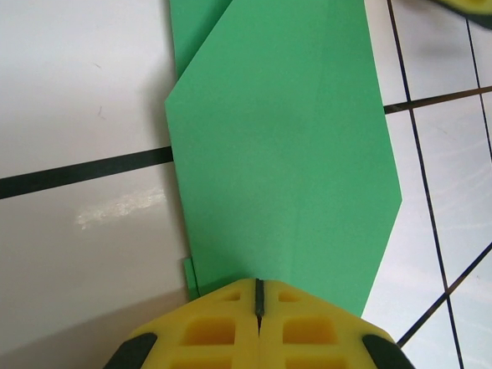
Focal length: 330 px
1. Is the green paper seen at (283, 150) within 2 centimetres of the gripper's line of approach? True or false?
False.
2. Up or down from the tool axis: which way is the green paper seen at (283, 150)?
Up.
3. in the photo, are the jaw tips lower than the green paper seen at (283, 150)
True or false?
True.
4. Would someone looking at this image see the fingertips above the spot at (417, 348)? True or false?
True.
